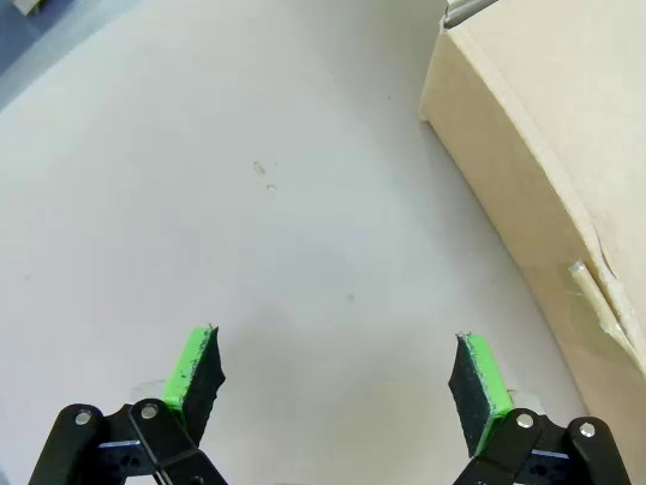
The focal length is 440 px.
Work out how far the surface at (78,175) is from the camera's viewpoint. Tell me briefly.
0.264 m from the camera.
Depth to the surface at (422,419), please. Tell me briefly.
About 0.227 m from the camera.
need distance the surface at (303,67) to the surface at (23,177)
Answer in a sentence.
The distance is about 0.221 m.
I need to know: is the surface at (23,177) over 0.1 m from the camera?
Yes
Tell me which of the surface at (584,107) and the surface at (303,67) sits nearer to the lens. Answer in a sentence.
It looks like the surface at (584,107) is nearer.
